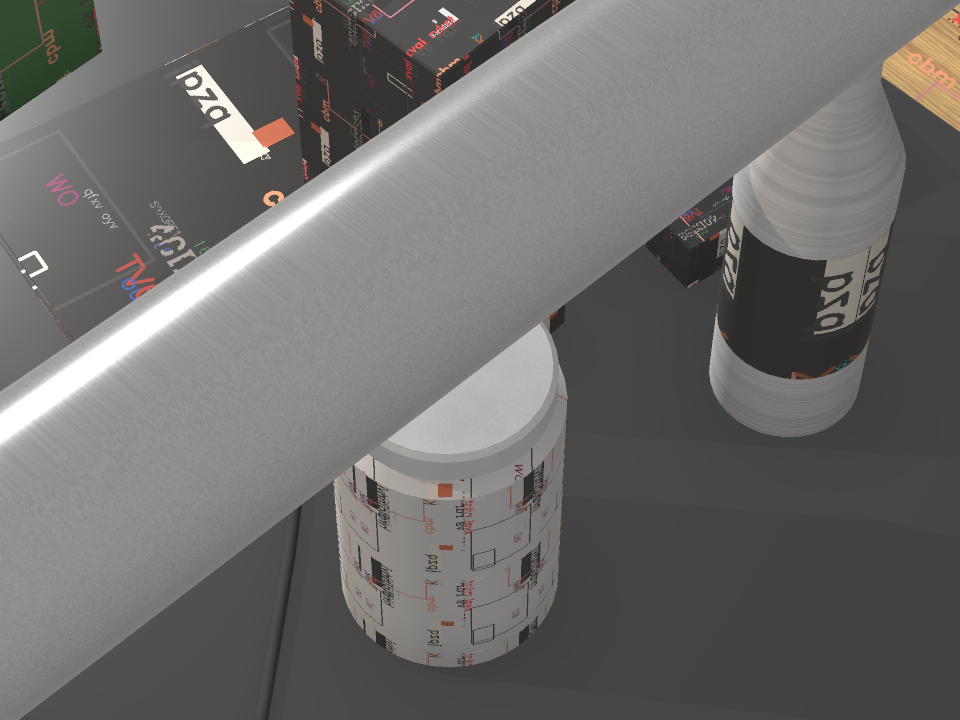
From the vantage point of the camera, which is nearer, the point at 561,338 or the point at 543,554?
the point at 543,554

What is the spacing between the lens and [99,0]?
1.173 m

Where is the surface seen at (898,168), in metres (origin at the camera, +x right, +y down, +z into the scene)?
(0.147, -0.068, 0.934)

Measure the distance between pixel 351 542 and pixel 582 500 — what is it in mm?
121

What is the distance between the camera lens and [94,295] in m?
1.068

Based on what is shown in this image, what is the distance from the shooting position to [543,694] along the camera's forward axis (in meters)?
0.976

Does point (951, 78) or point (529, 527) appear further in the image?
point (951, 78)

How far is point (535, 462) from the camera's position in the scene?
88.8 cm

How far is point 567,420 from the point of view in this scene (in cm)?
104.5

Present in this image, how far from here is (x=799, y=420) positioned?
3.385 feet

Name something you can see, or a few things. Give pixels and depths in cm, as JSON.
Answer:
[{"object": "bottle", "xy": [807, 265], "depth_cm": 95.0}]

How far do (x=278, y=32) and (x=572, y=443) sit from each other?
0.241m

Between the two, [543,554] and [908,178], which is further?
[908,178]

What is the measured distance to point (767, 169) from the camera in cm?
92.8

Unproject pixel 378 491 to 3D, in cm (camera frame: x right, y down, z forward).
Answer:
(-3.4, 4.4, 88.9)

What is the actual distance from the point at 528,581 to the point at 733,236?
14.7 centimetres

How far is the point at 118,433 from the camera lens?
491 mm

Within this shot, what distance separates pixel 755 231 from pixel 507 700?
19.4 centimetres
